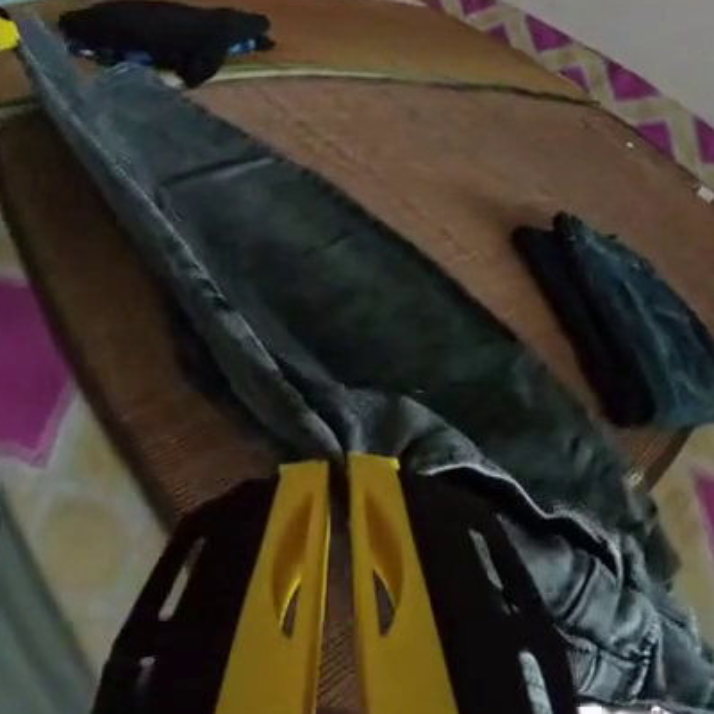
<question>State how much farther from the camera the spot at column 445, row 31 is than the spot at column 83, row 556.</question>
<answer>about 161.8 centimetres</answer>
<question>Calculate the distance from the spot at column 356, row 243 to the spot at column 513, row 382.</question>
<answer>about 27.3 centimetres</answer>
<question>From where this photo was taken, how far away is the spot at column 513, row 382?</question>
<answer>about 53.9 centimetres</answer>
<question>How much greater is the camera distance to the spot at column 356, row 243 than to the spot at column 270, row 295?</question>
<answer>about 9.6 centimetres</answer>
